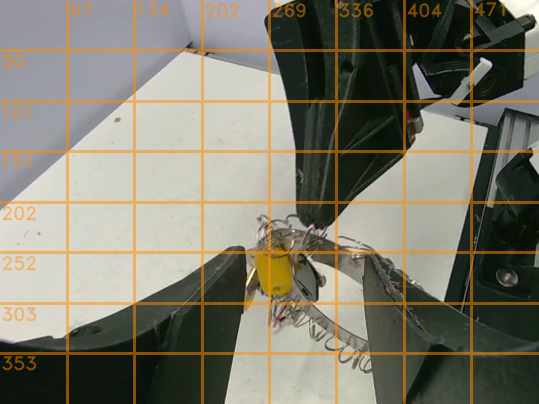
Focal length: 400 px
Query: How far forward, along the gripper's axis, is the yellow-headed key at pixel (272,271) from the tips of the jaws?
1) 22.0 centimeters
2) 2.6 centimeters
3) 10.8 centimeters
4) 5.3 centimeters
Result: 2)
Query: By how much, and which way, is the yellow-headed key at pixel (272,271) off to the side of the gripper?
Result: 1.8 centimeters left
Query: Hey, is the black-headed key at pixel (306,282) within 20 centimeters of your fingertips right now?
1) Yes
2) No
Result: 1)
